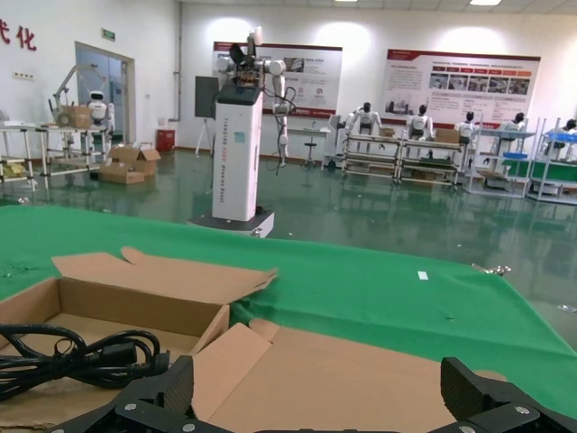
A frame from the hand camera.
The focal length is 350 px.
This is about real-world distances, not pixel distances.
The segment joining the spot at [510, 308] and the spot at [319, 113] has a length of 247.9 in.
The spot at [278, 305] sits 21.8 in from the camera.
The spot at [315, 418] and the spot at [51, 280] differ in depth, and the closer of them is the spot at [315, 418].
